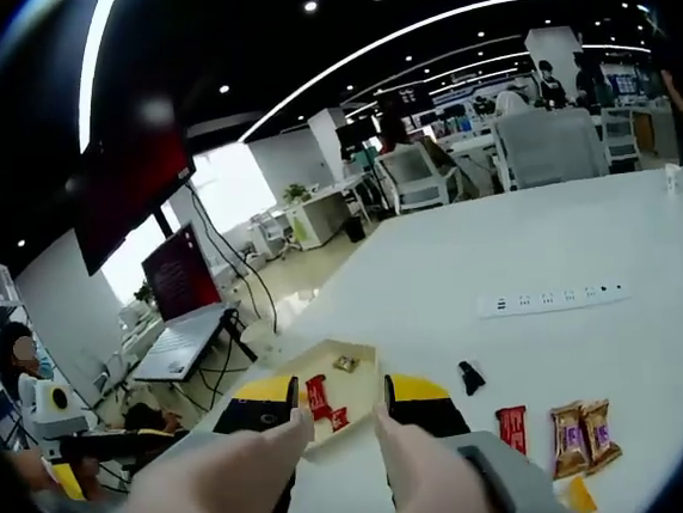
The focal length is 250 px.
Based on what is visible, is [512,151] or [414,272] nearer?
[414,272]

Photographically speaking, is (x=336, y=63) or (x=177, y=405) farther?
(x=336, y=63)

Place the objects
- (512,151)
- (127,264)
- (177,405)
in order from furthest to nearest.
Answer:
(127,264) → (177,405) → (512,151)

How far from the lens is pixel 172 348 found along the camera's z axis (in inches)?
20.82

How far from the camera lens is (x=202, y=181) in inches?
170.79

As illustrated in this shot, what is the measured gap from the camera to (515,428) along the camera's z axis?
16.8 centimetres

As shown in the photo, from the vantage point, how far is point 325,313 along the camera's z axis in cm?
59.6

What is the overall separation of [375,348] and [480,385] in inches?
6.63

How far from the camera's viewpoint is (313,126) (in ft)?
18.643

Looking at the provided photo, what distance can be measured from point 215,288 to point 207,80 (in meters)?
3.346

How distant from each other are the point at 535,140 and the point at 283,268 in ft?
12.168

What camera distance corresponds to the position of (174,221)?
3.864 m

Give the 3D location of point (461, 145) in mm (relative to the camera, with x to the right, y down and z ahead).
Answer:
(1420, -1320, 2541)

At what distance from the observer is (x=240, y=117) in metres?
3.873

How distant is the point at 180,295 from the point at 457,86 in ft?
22.320

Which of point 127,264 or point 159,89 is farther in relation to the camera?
point 127,264

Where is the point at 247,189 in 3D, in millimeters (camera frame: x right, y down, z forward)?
(-2037, -1457, 5089)

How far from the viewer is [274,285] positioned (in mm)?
3430

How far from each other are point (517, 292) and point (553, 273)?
0.088 meters

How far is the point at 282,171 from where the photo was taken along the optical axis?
565.4cm

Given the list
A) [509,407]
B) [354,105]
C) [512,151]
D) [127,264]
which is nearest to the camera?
[509,407]

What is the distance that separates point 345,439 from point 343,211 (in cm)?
439.6

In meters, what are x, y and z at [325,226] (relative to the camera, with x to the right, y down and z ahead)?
(-0.265, -0.491, 4.127)
